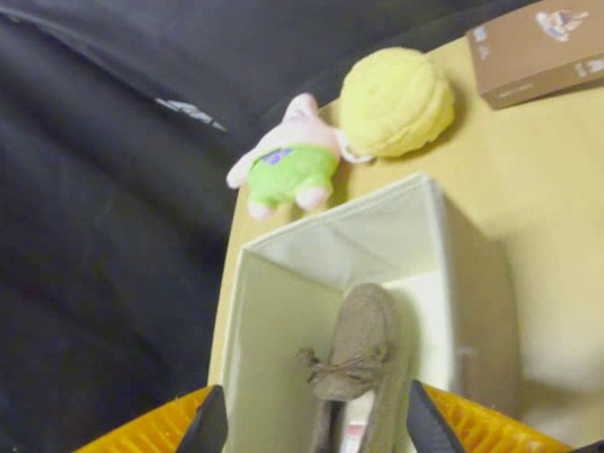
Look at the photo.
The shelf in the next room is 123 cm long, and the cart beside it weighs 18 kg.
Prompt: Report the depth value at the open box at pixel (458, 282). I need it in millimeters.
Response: 187 mm

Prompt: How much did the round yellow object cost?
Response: I can't tell its price from the photo.

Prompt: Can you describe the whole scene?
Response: A light-coloured open box with a brown fuzzy item inside sits on a light wooden-looking surface. Behind it are a pink and green soft toy, a round yellow soft object and a brown box. Dark fabric hangs or lies along the left and the back.

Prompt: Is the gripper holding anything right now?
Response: No, its fingers are apart and it doesn't seem to be holding anything.

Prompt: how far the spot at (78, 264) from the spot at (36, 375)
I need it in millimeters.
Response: 254 mm

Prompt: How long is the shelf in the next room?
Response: 123 cm

